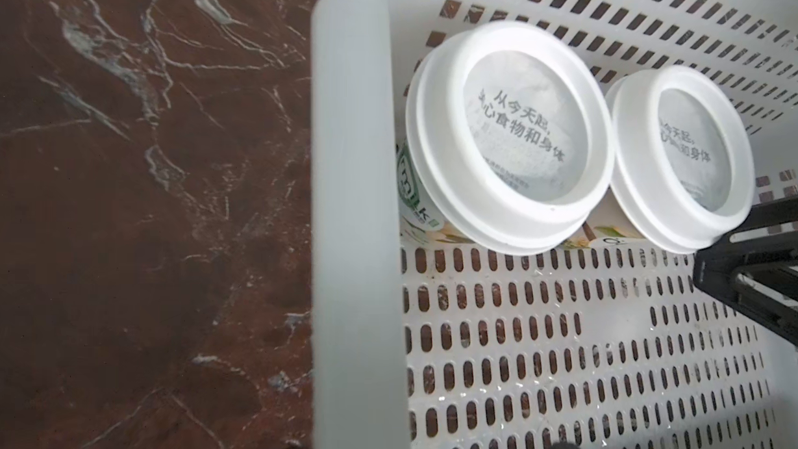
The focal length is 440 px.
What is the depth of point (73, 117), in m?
0.16
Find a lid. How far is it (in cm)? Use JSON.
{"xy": [684, 177], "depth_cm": 17.2}
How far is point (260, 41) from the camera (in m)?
0.20
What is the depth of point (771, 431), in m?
0.27
